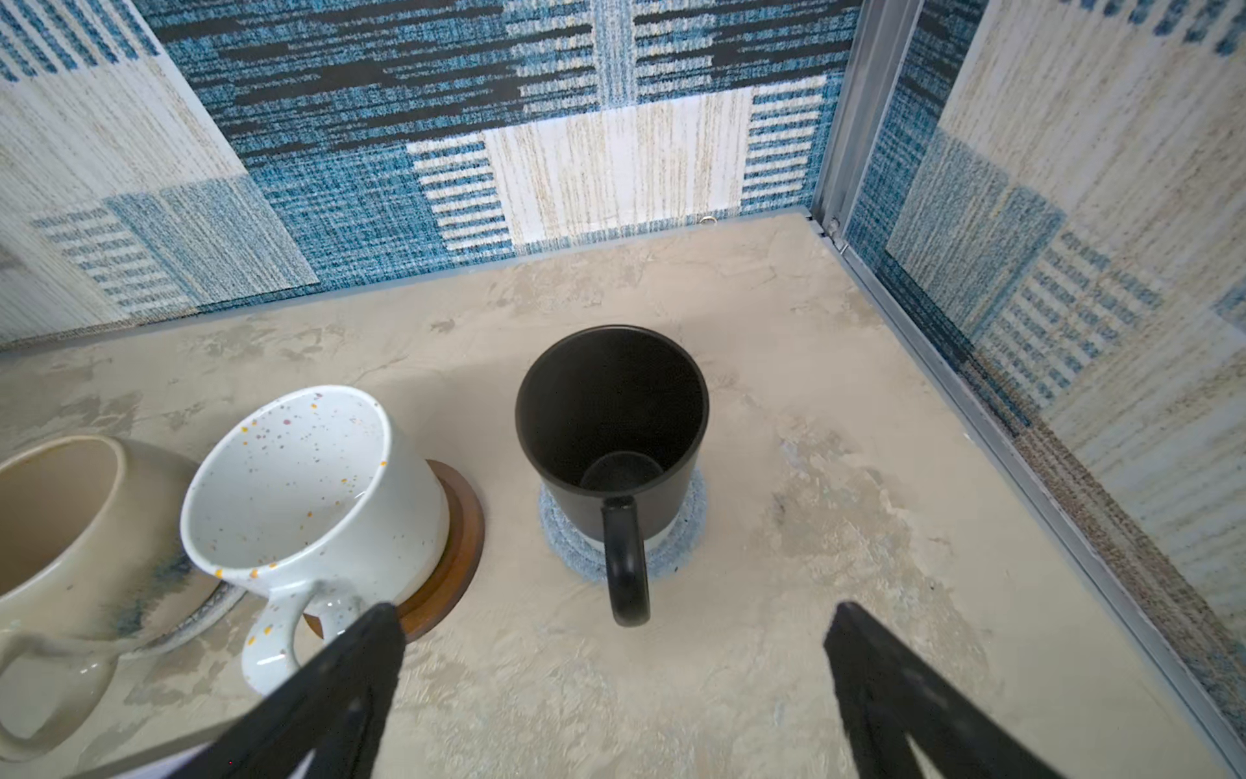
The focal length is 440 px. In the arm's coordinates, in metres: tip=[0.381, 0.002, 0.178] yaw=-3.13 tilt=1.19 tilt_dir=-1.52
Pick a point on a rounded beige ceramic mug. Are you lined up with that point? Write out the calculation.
Rounded beige ceramic mug: pixel (101, 582)
Spot straight below the gripper: (644, 727)
Error right in the picture ≈ -0.242 m
Error up in the picture ≈ 0.046 m
Picture right, in the arm's axes = (cos(yaw), sin(yaw)) = (cos(-3.13), sin(-3.13)) = (-1.000, -0.012)
Picture up, in the arm's axes = (-sin(yaw), cos(yaw)) = (0.012, -1.000)
Move = error right × picture right + error up × picture up = -0.242 × (-1.000, -0.012) + 0.046 × (0.012, -1.000) = (0.243, -0.043) m
Target = tip + move = (0.381, 0.002) + (0.243, -0.043) = (0.624, -0.041) m
Length of the move = √(0.243² + (-0.043)²) = 0.247 m
Lined up (within 0.02 m)? 0.247 ≥ 0.02, so no
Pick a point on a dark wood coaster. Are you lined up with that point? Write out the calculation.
Dark wood coaster: pixel (439, 593)
Spot straight below the gripper: (644, 727)
Error right in the picture ≈ -0.113 m
Error up in the picture ≈ 0.058 m
Picture right, in the arm's axes = (cos(yaw), sin(yaw)) = (cos(-3.13), sin(-3.13)) = (-1.000, -0.012)
Picture up, in the arm's axes = (-sin(yaw), cos(yaw)) = (0.012, -1.000)
Move = error right × picture right + error up × picture up = -0.113 × (-1.000, -0.012) + 0.058 × (0.012, -1.000) = (0.114, -0.057) m
Target = tip + move = (0.381, 0.002) + (0.114, -0.057) = (0.495, -0.055) m
Length of the move = √(0.114² + (-0.057)²) = 0.127 m
Lined up (within 0.02 m)? 0.127 ≥ 0.02, so no
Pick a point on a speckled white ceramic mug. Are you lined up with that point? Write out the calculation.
Speckled white ceramic mug: pixel (313, 509)
Spot straight below the gripper: (644, 727)
Error right in the picture ≈ -0.189 m
Error up in the picture ≈ 0.096 m
Picture right, in the arm's axes = (cos(yaw), sin(yaw)) = (cos(-3.13), sin(-3.13)) = (-1.000, -0.012)
Picture up, in the arm's axes = (-sin(yaw), cos(yaw)) = (0.012, -1.000)
Move = error right × picture right + error up × picture up = -0.189 × (-1.000, -0.012) + 0.096 × (0.012, -1.000) = (0.190, -0.094) m
Target = tip + move = (0.381, 0.002) + (0.190, -0.094) = (0.571, -0.092) m
Length of the move = √(0.190² + (-0.094)²) = 0.212 m
Lined up (within 0.02 m)? 0.212 ≥ 0.02, so no
